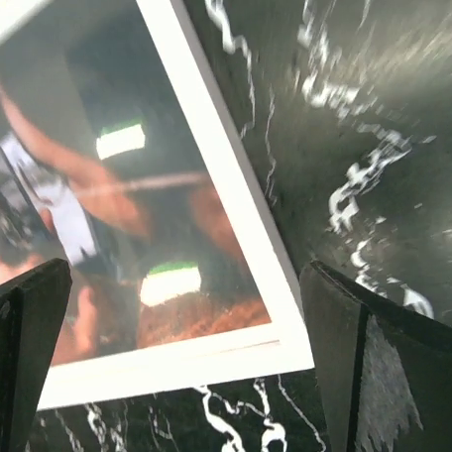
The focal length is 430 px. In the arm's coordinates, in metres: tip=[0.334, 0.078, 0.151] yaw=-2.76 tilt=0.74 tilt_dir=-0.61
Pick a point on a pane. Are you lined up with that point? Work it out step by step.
Pane: pixel (42, 169)
Spot straight below the gripper: (289, 191)
Gap right in the image ≈ -0.199 m
Gap up in the image ≈ 0.002 m
Image right, in the arm's axes = (cos(yaw), sin(yaw)) = (cos(-2.76), sin(-2.76)) = (-0.928, -0.372)
Image up, in the arm's axes = (-sin(yaw), cos(yaw)) = (0.372, -0.928)
Move = gap right × image right + gap up × image up = -0.199 × (-0.928, -0.372) + 0.002 × (0.372, -0.928) = (0.185, 0.072) m
Goal = tip + move = (0.334, 0.078) + (0.185, 0.072) = (0.519, 0.150) m
Length of the move = √(0.185² + 0.072²) = 0.199 m
Lined up (within 0.02 m)? 0.199 ≥ 0.02, so no
